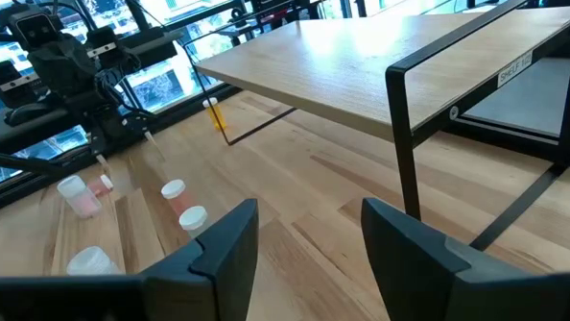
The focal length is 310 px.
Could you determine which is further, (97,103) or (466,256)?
(97,103)

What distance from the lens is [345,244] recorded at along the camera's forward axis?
0.30 meters

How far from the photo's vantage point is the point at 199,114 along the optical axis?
2.392ft

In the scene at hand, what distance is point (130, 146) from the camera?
0.68m

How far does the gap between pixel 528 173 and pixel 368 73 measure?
204mm

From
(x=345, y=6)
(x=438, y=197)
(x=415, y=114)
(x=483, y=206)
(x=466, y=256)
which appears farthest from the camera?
(x=345, y=6)

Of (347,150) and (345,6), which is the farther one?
(345,6)

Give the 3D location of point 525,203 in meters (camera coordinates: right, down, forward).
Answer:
(0.216, 0.038, 0.277)

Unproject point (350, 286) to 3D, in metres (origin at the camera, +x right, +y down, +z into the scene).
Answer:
(0.055, 0.105, 0.258)

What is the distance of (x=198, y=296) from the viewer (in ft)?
0.17

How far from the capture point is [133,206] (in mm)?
468

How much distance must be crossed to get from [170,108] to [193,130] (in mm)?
160

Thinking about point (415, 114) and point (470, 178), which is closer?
point (415, 114)

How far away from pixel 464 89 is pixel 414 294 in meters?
0.14

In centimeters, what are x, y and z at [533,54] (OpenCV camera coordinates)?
(15.8, -6.7, 19.4)

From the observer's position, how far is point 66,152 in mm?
758

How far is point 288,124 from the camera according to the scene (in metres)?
0.55

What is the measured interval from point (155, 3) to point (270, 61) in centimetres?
359.6

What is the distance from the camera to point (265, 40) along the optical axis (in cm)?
46.4

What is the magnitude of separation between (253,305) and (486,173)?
0.27 meters

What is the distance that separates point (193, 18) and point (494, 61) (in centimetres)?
383.2

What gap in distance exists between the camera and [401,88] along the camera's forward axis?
0.15 m

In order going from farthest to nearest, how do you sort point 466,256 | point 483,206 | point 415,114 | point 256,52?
point 256,52
point 483,206
point 415,114
point 466,256
